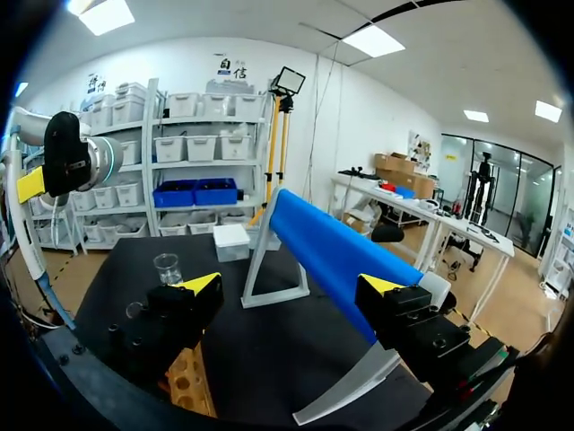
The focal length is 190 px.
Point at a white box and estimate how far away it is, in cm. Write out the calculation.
Location: (231, 241)
Edge pixels: (215, 245), (250, 239)
Size in the image = sqrt((250 - 215)**2 + (245 - 239)**2) = 36 px
Actual size ~ 10.7 cm
Depth = focal length * actual size / size in the image = 190 * 10.7 / 36 = 56.5 cm
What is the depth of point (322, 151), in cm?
264.5
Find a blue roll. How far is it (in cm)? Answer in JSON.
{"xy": [327, 247], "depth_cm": 18.9}
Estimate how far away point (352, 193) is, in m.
3.06
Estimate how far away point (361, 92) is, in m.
2.57
